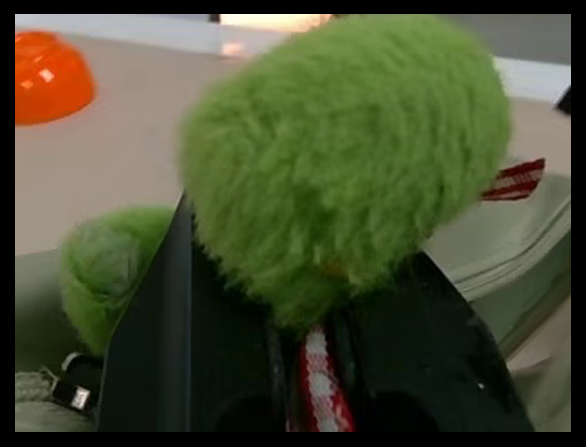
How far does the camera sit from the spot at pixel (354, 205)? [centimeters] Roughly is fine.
7 cm.

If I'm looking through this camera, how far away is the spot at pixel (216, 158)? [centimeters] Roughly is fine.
7 cm.

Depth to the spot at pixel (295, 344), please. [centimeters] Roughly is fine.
7 cm.

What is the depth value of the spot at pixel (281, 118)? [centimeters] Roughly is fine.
7 cm.

